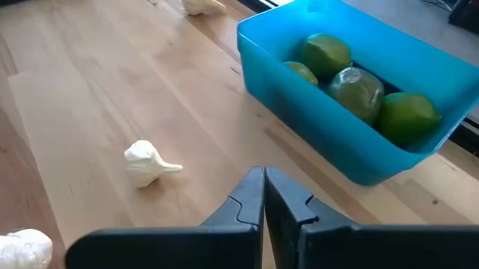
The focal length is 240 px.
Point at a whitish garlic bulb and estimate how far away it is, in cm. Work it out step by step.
Location: (147, 165)
Opposite edges: (141, 140), (157, 176)
Size in the image = √((157 − 141)² + (176 − 140)²) = 39 px
Actual size ≈ 3.0 cm
Depth = focal length × actual size / size in the image = 240 × 3.0 / 39 = 18.5 cm
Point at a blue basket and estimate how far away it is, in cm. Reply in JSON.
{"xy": [412, 64], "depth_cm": 22.8}
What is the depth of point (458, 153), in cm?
22.6
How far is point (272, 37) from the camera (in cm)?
25.9
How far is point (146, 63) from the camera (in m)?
0.289
